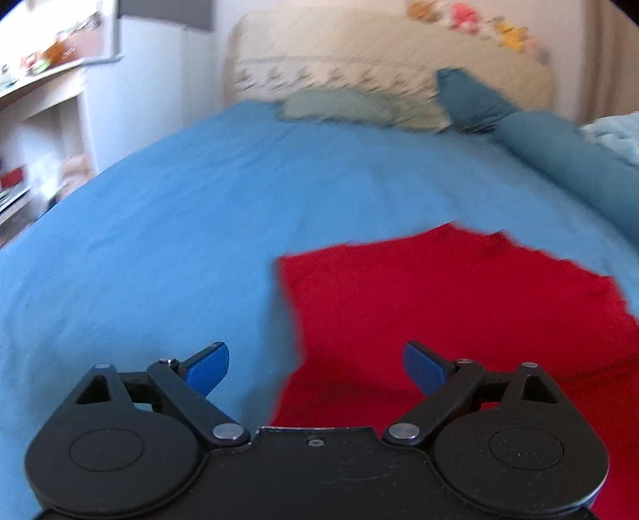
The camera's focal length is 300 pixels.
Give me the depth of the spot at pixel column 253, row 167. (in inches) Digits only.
19.3
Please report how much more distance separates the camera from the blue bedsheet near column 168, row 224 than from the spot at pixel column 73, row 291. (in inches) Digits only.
4.1
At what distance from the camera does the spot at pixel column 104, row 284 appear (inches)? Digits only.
9.0
